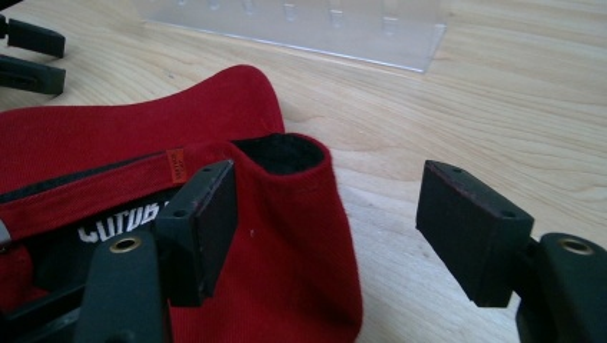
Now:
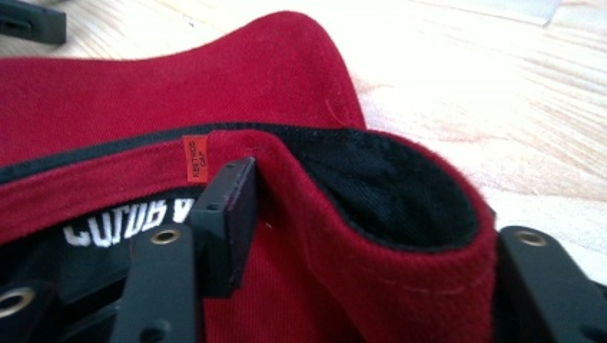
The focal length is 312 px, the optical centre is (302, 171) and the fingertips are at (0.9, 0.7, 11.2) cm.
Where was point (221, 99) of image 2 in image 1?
[196, 129]
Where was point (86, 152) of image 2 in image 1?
[96, 169]
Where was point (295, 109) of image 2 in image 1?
[246, 129]
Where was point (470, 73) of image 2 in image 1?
[374, 105]
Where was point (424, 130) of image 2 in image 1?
[344, 145]
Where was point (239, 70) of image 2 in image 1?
[209, 108]
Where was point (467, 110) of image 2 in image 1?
[372, 130]
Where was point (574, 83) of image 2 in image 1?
[440, 110]
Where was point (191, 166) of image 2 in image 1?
[174, 172]
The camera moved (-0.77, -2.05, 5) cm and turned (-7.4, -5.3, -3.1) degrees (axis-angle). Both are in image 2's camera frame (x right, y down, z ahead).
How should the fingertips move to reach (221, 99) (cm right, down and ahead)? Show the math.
In image 1: (196, 129)
Lens distortion: small
Without the rotation = (196, 129) rotated by (7.4, 5.3, 3.1) degrees = (228, 84)
Shift in y = 84 - 99 = -15 px
Pixels from centre = 84 - 171 = -87 px
Depth = (focal length * move down - pixels from centre * move ahead) / shift = (312 * (-2.05) - (-87) * 5) / (-15) = (-639.6 - (-435)) / (-15) = -204.6 / (-15) = 13.6 cm
Right of the camera = (x - centre x) * depth / focal length = (221 - 302) * 13.6 / 312 = -3.5 cm
Down from the camera = (y - centre y) * depth / focal length = (99 - 171) * 13.6 / 312 = -3.1 cm
Offset = (right, down, depth) - fingertips = (-3.5, -3.1, 13.6) - (0.9, 0.7, 11.2) = (-4.4, -3.8, 2.4) cm
Between the fingers? no
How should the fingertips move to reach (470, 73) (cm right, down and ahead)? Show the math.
In image 1: (374, 105)
Lens distortion: small
Without the rotation = (374, 105) rotated by (7.4, 5.3, 3.1) degrees = (413, 64)
Shift in x = 413 - 470 = -57 px
Pixels from centre = 413 - 302 = 111 px
Depth = (focal length * move right - pixels from centre * move ahead) / shift = (312 * (-0.77) - 111 * 5) / (-57) = (-240.24 - 555) / (-57) = -795.24 / (-57) = 14.0 cm
Right of the camera = (x - centre x) * depth / focal length = (470 - 302) * 14.0 / 312 = 7.5 cm
Down from the camera = (y - centre y) * depth / focal length = (73 - 171) * 14.0 / 312 = -4.4 cm
Offset = (right, down, depth) - fingertips = (7.5, -4.4, 14.0) - (0.9, 0.7, 11.2) = (6.6, -5.1, 2.8) cm
Between the fingers? no
